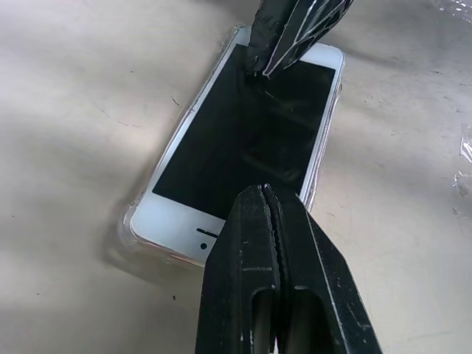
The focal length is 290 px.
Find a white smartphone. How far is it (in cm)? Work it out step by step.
Position in the image: (237, 140)
Endpoints: (185, 114), (315, 186)
Size in the image = sqrt((315 - 185)^2 + (186 - 114)^2) = 149 px
Real size: about 6.3 cm
Depth = focal length * real size / size in the image = 290 * 6.3 / 149 = 12.3 cm
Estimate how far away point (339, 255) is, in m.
0.07
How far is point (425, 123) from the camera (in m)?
0.14
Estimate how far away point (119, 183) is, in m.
0.11
